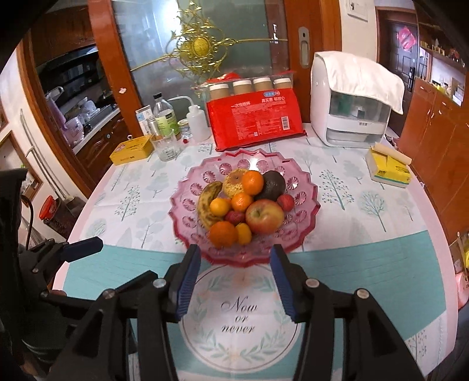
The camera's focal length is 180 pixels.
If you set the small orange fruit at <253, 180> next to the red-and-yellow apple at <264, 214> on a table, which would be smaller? the small orange fruit
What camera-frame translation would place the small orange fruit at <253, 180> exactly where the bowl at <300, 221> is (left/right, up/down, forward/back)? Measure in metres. right by 0.081 m / down by 0.071 m / back by 0.019 m
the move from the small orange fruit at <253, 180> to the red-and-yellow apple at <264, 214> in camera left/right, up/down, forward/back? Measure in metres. right by 0.018 m / down by 0.059 m / back by 0.016 m
